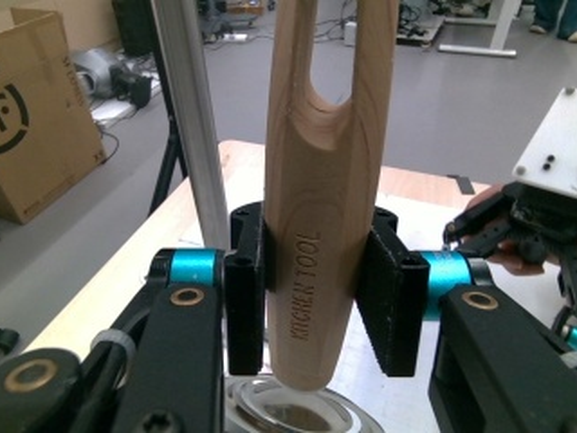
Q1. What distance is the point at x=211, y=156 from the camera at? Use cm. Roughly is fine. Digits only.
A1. 22

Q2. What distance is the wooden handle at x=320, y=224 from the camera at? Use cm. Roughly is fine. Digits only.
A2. 9

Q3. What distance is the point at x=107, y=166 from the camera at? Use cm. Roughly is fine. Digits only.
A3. 181

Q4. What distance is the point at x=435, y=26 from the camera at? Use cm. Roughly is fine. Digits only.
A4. 294

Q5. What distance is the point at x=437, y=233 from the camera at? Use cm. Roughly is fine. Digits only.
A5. 55

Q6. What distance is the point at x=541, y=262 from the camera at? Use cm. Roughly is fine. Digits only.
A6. 35

